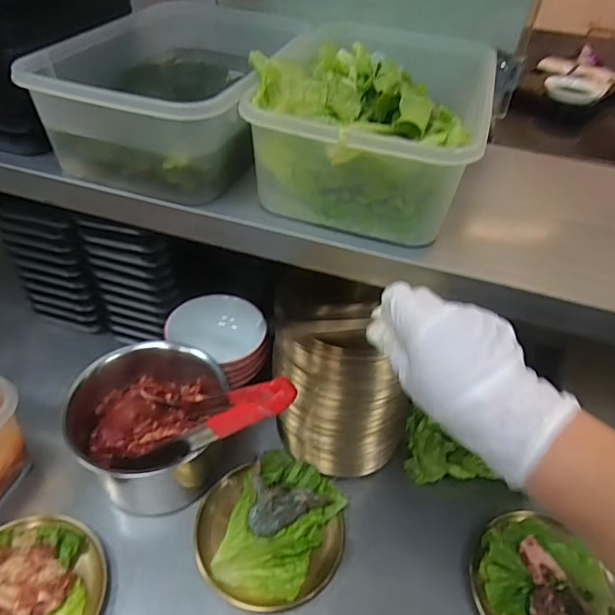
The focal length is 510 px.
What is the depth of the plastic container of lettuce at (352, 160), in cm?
52.0
